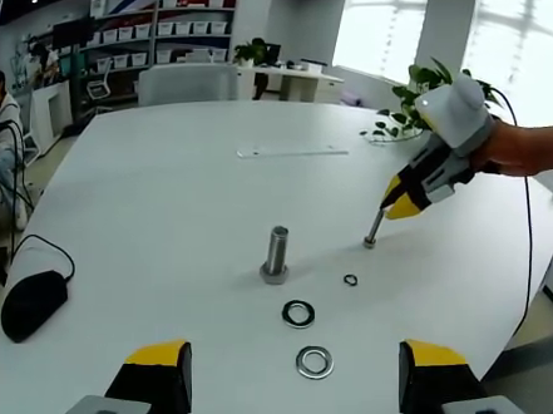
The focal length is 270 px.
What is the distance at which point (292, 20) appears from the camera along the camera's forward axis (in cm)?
453.9

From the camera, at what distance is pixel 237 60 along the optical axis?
310.8cm

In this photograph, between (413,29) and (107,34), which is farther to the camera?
(107,34)

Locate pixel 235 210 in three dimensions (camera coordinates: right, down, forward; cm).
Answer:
(-6.5, 0.5, 41.6)

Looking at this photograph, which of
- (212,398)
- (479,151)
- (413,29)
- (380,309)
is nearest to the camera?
(212,398)

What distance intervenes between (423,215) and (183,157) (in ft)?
1.72

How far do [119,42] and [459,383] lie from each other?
17.842 feet

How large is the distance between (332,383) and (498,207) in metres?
0.76

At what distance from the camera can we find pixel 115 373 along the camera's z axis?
0.585 feet

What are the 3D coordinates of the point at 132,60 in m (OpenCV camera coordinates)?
(-2.625, -2.704, 3.781)

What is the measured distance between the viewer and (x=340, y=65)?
3962 millimetres

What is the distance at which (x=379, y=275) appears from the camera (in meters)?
0.33

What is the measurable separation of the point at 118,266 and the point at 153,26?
5.09 metres

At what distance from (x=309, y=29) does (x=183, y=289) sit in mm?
5604

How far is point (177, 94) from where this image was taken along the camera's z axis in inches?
39.58

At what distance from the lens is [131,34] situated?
3.49 metres

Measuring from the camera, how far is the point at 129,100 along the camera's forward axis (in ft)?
12.81

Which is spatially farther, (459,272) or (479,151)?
(459,272)

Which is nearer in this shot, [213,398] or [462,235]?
[213,398]

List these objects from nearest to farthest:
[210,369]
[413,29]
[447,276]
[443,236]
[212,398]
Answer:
[212,398]
[210,369]
[447,276]
[443,236]
[413,29]

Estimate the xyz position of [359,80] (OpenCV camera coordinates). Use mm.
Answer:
(1256, -1989, 3667)

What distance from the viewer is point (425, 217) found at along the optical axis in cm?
47.4

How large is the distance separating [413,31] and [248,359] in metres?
3.93
